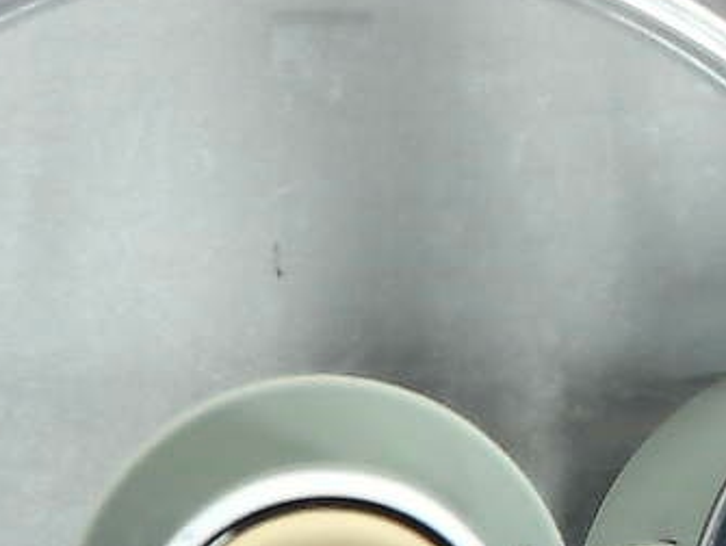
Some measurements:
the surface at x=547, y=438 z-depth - 16.5 in
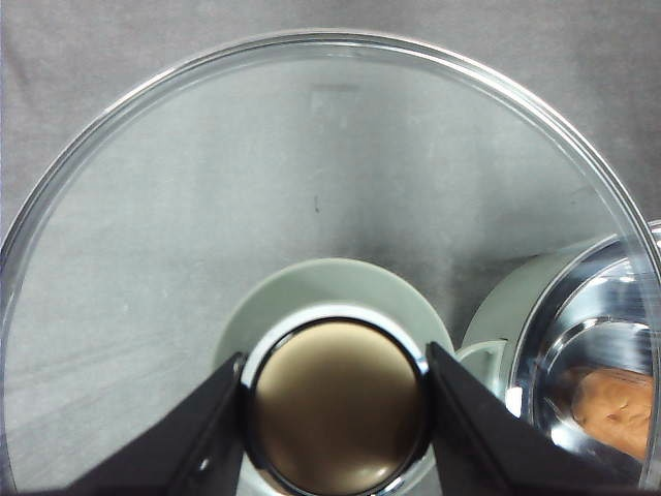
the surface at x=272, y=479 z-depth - 4.0 in
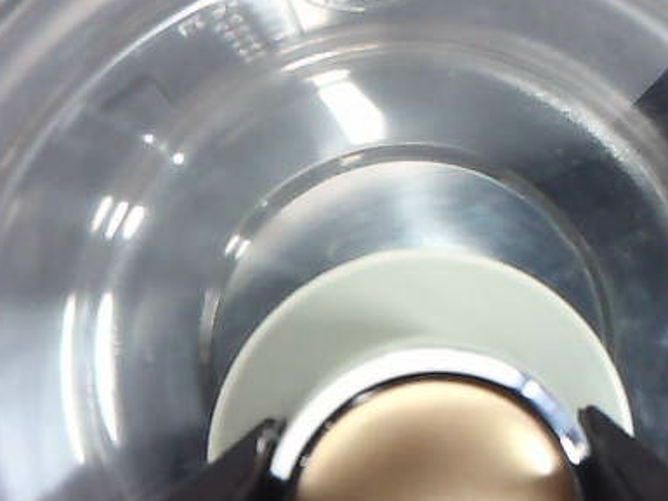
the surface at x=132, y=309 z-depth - 9.2 in
